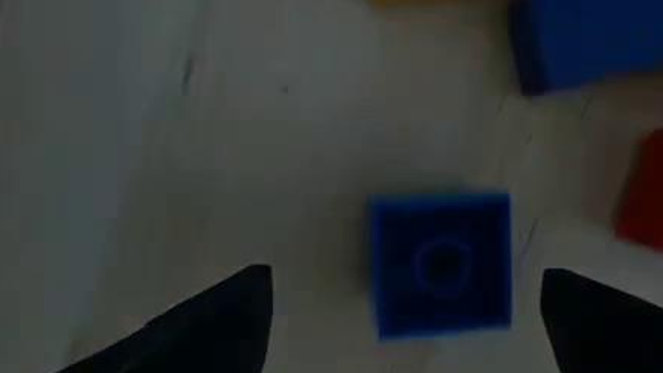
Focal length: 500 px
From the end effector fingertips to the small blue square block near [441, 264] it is 13 millimeters.
